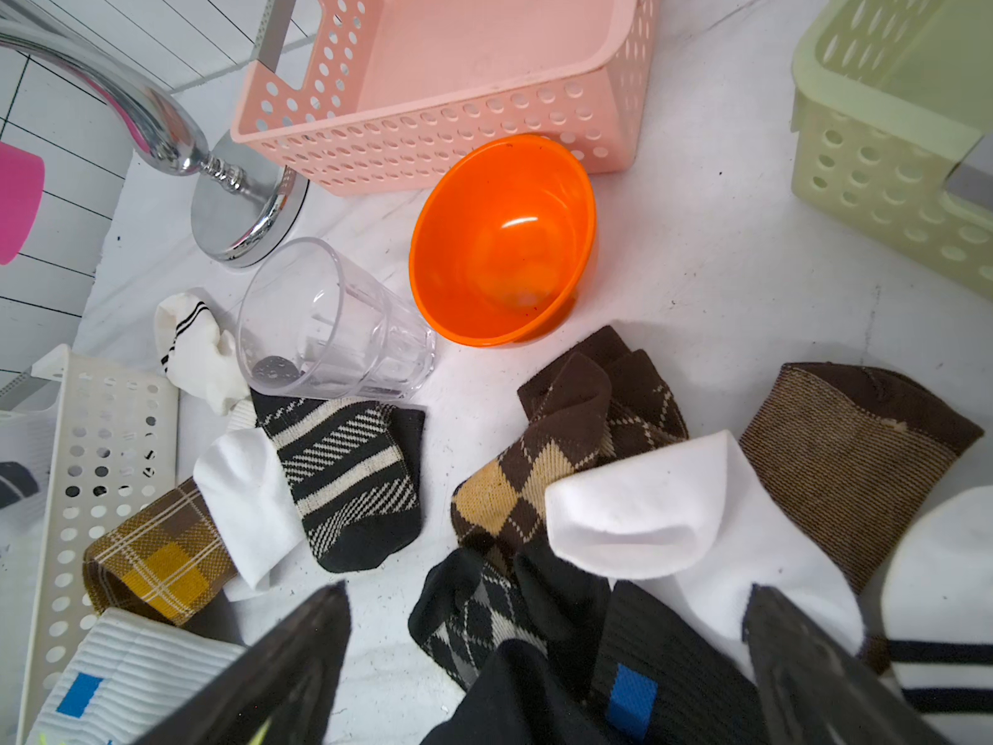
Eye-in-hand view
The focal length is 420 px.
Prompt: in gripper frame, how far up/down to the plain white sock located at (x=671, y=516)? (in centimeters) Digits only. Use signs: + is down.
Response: 3.4

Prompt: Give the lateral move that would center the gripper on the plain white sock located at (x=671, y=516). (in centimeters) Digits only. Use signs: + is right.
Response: 4.8

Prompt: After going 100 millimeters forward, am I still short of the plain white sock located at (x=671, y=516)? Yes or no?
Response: no

